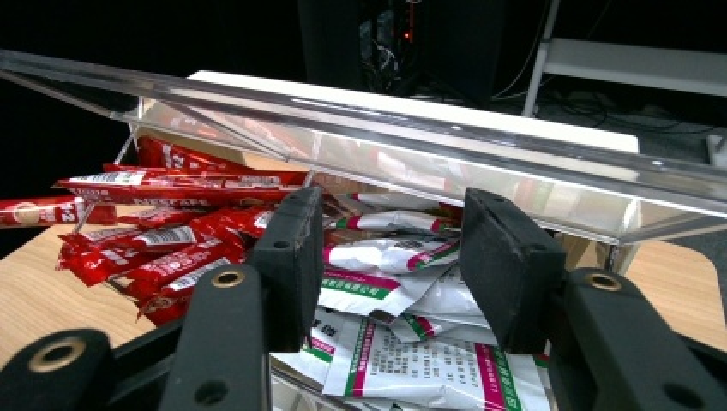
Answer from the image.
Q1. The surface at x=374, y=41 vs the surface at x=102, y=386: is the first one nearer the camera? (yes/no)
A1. no

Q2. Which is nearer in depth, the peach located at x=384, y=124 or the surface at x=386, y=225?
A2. peach not visible

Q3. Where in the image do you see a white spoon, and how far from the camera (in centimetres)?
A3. can't see any white spoon

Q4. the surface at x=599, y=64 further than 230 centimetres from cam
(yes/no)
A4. no

